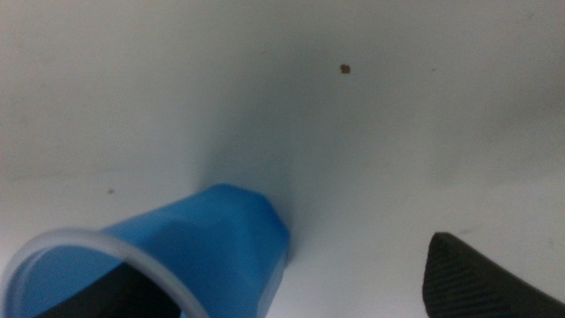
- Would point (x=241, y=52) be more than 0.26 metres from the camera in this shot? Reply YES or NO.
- NO
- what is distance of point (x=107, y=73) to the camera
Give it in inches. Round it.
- 7 inches
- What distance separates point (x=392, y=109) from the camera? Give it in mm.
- 136 millimetres
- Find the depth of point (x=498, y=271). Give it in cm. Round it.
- 9 centimetres
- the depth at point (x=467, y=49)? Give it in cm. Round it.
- 12 centimetres
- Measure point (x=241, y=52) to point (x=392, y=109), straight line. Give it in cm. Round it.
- 6 centimetres
